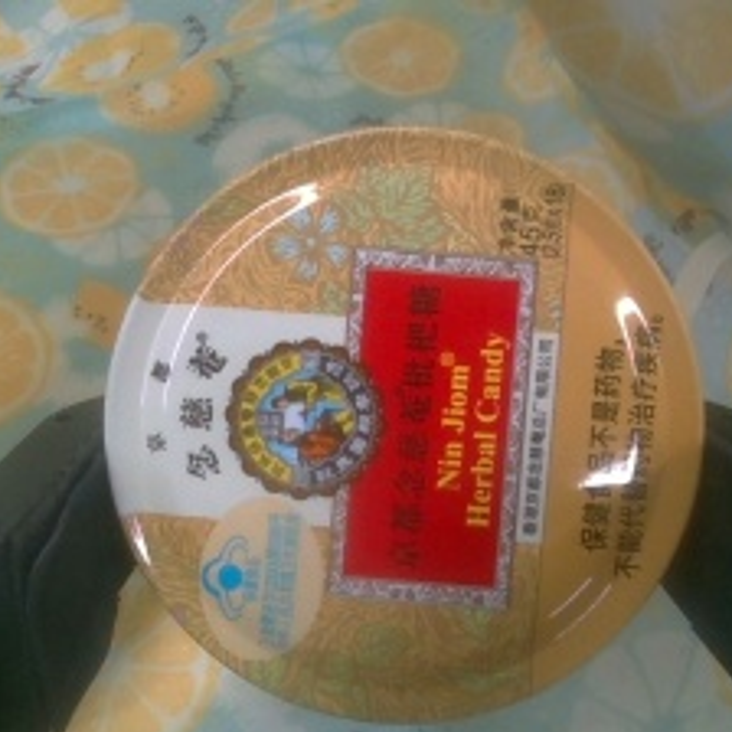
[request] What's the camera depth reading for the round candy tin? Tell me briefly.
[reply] Along the camera's viewing axis, the round candy tin is 7.4 cm out.
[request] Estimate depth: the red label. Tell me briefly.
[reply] The camera is separated from the red label by 7.4 cm.
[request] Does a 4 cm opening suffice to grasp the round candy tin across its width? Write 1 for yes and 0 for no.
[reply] 0
